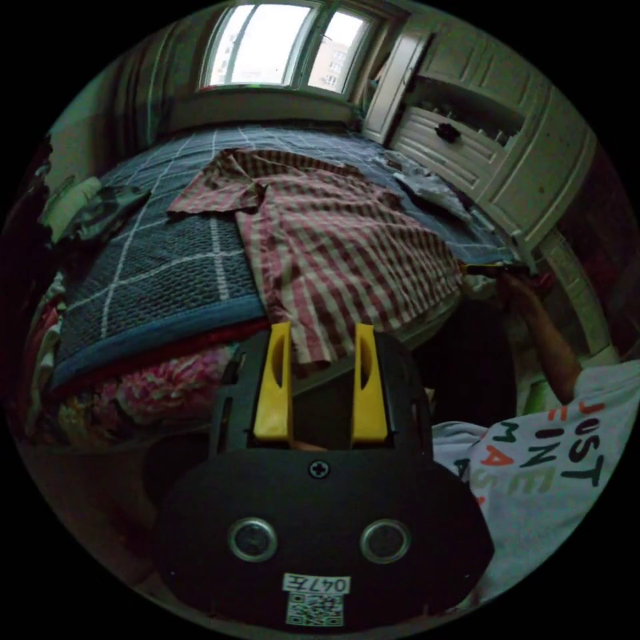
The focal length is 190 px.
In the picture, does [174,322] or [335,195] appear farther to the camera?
[335,195]

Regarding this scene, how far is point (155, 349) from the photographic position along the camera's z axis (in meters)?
0.191

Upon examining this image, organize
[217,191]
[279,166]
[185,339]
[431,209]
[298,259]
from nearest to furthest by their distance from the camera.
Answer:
1. [185,339]
2. [298,259]
3. [217,191]
4. [279,166]
5. [431,209]

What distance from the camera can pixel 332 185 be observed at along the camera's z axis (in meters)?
0.532

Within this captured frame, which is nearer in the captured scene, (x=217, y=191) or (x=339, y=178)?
(x=217, y=191)

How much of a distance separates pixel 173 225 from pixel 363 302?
0.446 m

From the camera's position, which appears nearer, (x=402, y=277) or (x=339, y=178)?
(x=402, y=277)

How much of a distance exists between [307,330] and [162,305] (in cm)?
22.4

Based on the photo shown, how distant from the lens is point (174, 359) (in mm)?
200

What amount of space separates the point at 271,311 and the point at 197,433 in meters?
0.208

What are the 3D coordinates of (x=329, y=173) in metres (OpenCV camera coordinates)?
(0.028, -0.570, 0.570)

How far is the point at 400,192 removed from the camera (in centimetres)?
73.6

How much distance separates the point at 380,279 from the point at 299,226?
0.620ft

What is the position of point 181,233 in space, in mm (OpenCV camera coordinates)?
(-295, -191, 297)

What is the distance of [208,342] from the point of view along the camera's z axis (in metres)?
0.222

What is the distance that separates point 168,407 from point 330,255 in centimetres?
35.5

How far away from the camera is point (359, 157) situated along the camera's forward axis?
3.127ft

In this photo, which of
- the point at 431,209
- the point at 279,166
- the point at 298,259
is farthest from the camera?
the point at 431,209

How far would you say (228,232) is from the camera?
32.4 cm

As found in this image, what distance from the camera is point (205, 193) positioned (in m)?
0.376

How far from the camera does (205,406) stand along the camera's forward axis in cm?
20.4

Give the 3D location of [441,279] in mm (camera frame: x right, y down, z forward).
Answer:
(299, -113, 409)

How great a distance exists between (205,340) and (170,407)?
0.104m
